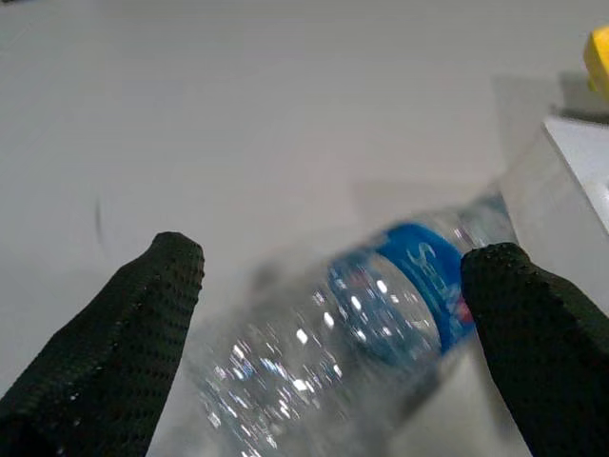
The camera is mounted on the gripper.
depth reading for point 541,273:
7.6 cm.
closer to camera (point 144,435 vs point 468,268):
Point 144,435.
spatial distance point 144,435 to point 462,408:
11.5 cm.
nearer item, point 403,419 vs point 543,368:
Point 543,368.
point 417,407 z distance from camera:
14.0 cm.
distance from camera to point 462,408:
13.9 cm.
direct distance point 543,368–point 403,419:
8.3 cm.
